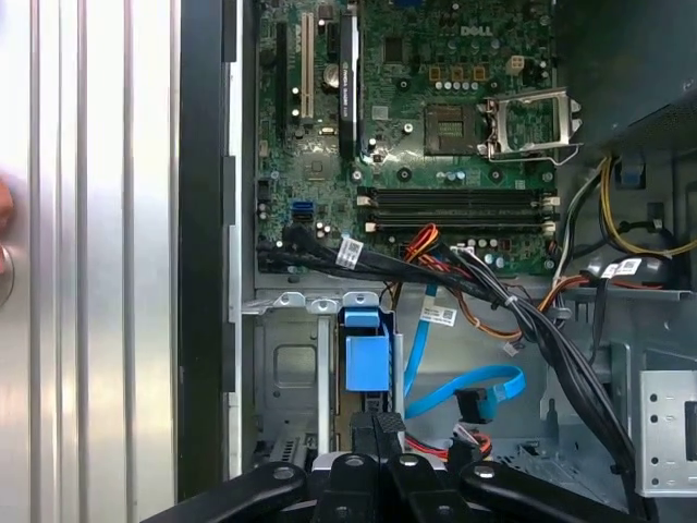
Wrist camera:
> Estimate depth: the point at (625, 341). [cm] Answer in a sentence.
From the viewpoint of this photo, the point at (625, 341) is 26.7 cm away.
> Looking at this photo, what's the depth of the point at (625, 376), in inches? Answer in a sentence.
From where the picture was taken, the point at (625, 376) is about 10.5 in away.
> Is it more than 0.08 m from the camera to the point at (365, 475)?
yes
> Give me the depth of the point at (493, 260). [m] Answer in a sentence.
Seen from the camera, the point at (493, 260) lies at a depth of 0.348 m.
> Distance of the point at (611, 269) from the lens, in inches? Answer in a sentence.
Seen from the camera, the point at (611, 269) lies at a depth of 11.1 in.
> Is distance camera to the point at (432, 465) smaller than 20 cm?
yes
